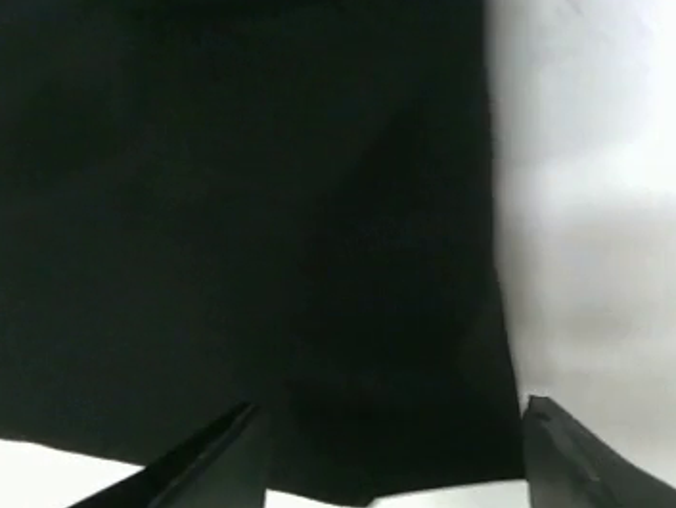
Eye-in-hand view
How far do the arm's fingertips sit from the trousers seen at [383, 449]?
Around 7.3 cm
